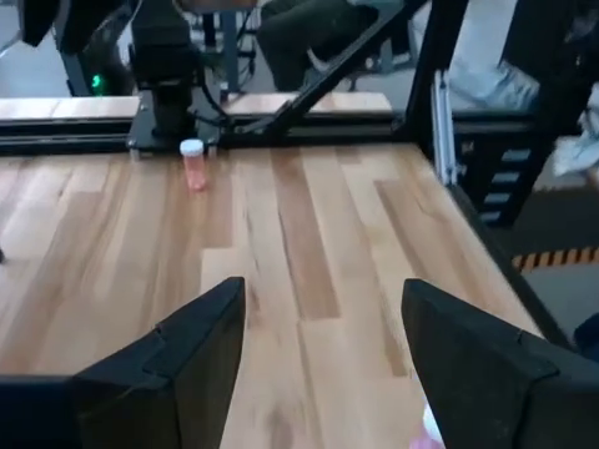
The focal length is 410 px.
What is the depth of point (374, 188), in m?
0.536
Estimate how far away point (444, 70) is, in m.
0.552
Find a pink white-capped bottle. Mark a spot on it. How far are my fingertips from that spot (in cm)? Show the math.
Where the fingertips would meet: at (332, 298), depth ≈ 11.0 cm
Pink white-capped bottle: at (190, 147), depth ≈ 48.0 cm
Ahead = object depth - fingertip depth = 48.0 - 11.0 = 37.0 cm
Right of the fingertips ≈ -13.5 cm
Down from the fingertips ≈ -11.5 cm
Distance = sqrt(ahead^2 + right^2 + down^2) = sqrt(37.0^2 + (-13.5)^2 + (-11.5)^2) = 41.0 cm
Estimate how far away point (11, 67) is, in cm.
264.5
